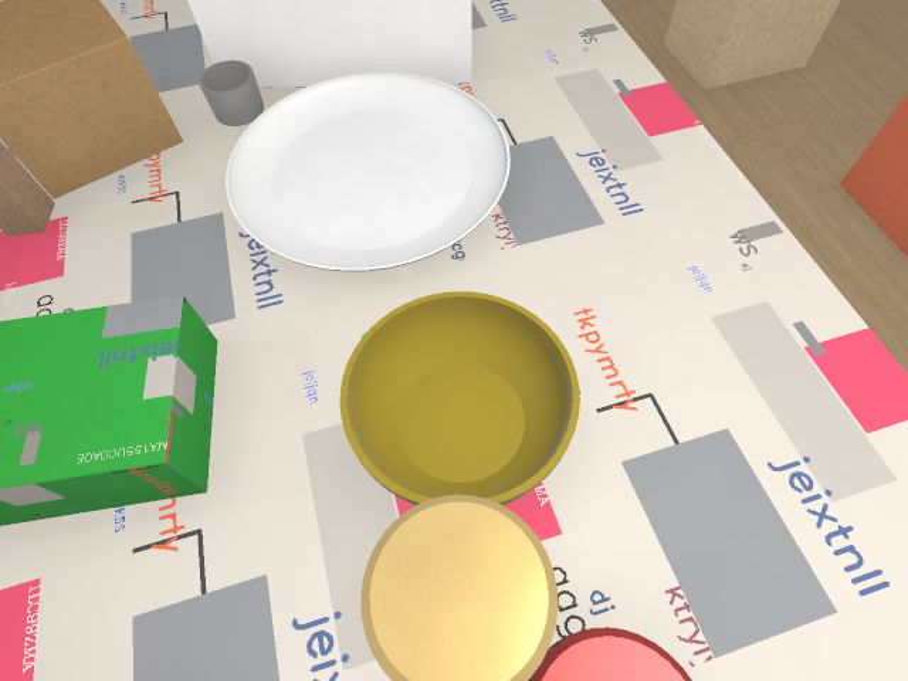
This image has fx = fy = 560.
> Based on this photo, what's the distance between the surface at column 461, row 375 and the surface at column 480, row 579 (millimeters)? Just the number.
176
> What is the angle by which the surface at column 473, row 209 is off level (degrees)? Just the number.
20
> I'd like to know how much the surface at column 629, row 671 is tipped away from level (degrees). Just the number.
0
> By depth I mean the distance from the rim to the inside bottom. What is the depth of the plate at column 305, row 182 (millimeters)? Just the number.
15
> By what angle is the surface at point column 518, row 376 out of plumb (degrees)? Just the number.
48
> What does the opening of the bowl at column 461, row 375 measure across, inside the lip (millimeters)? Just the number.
127
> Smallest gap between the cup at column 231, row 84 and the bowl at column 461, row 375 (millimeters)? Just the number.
288
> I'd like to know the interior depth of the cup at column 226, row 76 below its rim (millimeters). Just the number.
28
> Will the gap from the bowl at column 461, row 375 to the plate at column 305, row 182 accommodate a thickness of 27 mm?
yes
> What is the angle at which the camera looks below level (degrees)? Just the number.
59
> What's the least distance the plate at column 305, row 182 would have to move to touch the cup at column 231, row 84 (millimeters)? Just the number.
20
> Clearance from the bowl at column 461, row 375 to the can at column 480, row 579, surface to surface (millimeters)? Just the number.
8
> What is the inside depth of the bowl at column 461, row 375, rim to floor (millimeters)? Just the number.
45
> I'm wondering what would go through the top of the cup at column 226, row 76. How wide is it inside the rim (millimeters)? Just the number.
42
